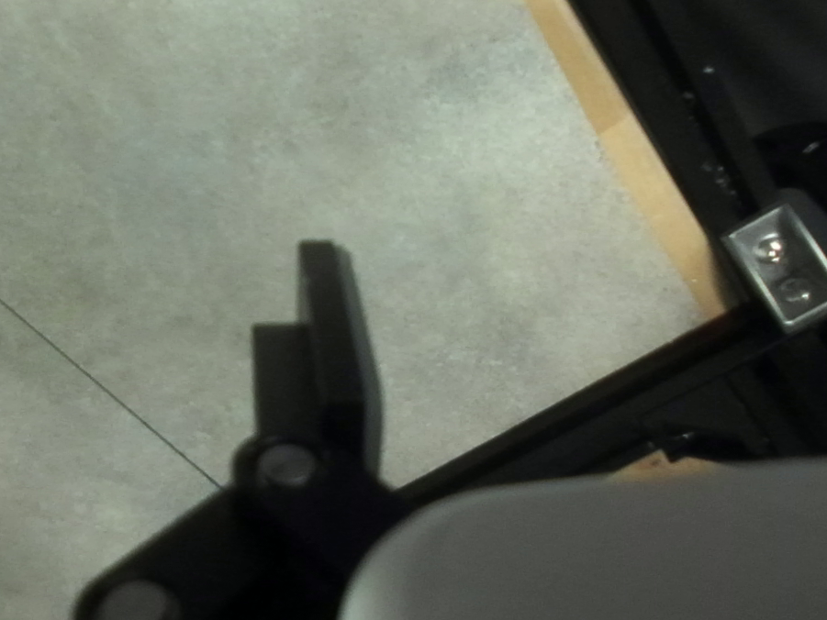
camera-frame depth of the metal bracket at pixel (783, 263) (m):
0.282
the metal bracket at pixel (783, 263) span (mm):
34
